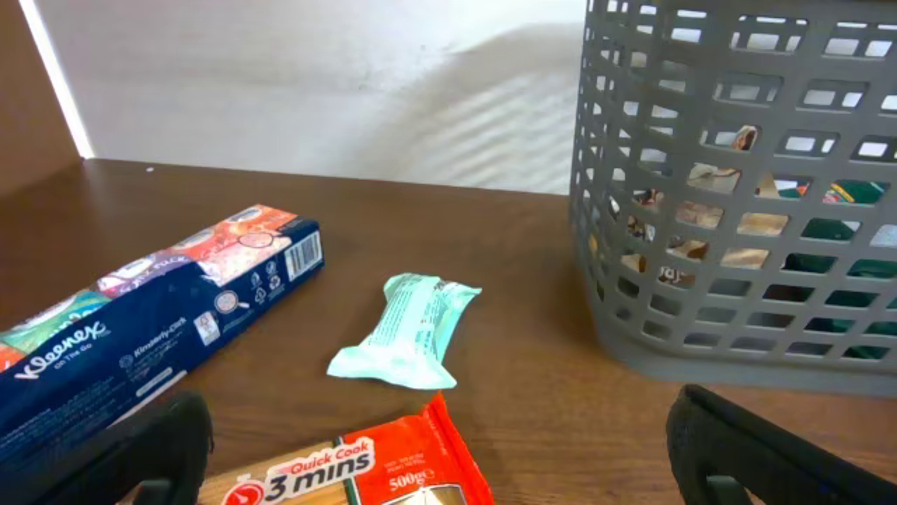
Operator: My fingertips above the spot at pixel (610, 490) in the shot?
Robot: Yes.
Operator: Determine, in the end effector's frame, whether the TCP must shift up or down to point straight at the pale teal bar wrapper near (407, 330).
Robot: Move down.
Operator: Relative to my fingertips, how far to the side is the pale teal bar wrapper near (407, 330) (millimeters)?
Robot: Just about 28 mm left.
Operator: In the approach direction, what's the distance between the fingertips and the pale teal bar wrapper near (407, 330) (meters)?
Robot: 0.186 m more.
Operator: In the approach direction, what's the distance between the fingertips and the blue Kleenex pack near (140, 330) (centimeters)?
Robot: 16.0 cm more.
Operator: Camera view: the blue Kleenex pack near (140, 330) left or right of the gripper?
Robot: It's left for the blue Kleenex pack near (140, 330).
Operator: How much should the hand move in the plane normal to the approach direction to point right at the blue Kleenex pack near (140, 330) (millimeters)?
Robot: Go 191 mm left and 94 mm down.
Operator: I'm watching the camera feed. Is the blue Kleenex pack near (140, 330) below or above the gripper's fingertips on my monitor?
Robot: The blue Kleenex pack near (140, 330) appears above the gripper's fingertips in the camera image.
